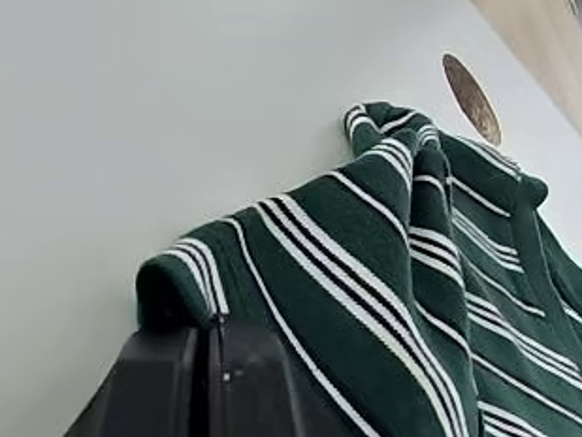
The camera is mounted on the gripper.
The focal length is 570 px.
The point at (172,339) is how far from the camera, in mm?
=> 75 mm or so.
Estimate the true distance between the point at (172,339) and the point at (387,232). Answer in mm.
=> Best guess: 73 mm.
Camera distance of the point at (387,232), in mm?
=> That's 136 mm.
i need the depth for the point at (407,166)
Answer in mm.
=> I'd say 177 mm.
